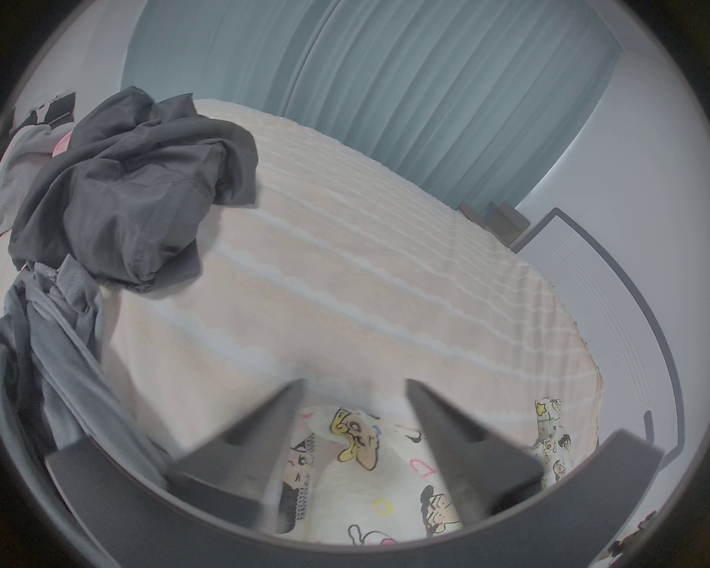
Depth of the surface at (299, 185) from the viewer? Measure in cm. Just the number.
30.2
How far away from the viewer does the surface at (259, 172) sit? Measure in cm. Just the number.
27.4
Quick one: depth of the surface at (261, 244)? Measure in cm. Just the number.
18.4
